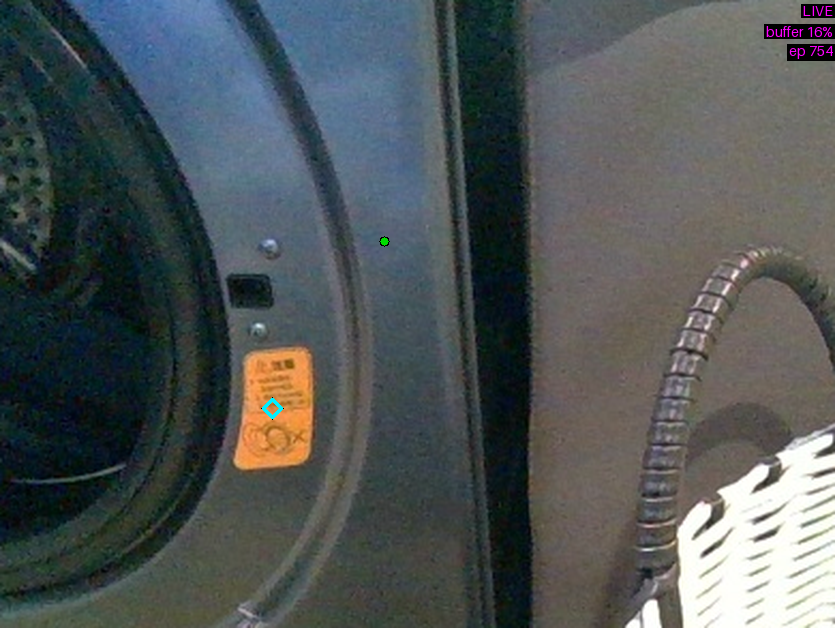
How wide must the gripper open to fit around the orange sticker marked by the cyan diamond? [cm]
3.3
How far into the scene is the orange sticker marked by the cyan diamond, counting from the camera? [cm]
38.0
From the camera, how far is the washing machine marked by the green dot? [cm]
33.6
